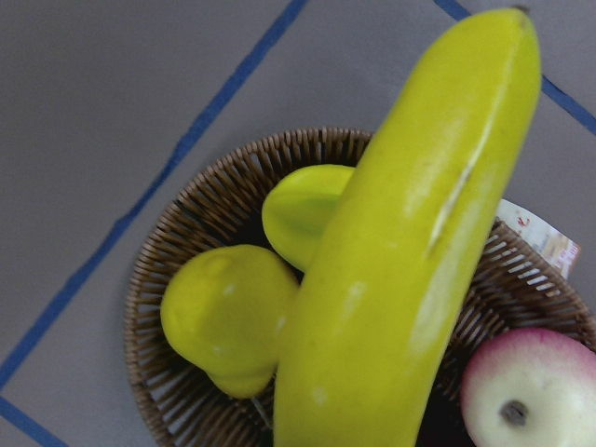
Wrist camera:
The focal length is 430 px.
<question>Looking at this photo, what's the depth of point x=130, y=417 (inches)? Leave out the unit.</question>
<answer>11.3</answer>
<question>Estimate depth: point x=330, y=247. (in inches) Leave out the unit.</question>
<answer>4.6</answer>
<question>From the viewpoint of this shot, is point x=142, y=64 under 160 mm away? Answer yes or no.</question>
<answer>No.</answer>
